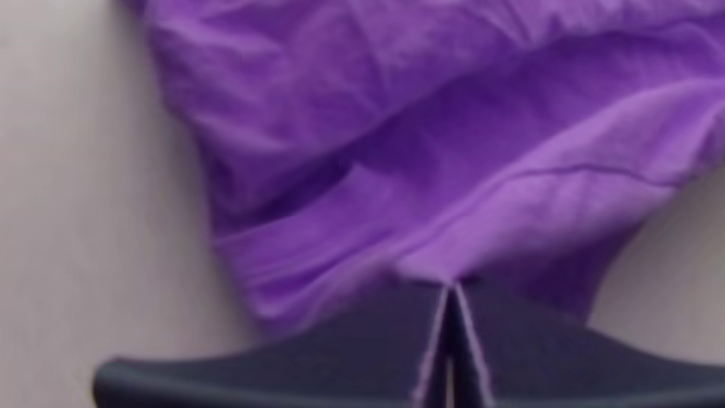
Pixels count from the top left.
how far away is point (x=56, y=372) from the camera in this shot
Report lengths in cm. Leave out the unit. 20.6
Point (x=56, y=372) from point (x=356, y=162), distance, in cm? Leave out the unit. 18.0
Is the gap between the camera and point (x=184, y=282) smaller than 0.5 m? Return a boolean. True
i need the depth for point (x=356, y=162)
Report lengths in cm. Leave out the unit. 25.5
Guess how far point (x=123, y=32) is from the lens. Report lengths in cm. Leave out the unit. 23.4
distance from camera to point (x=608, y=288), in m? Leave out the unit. 0.327
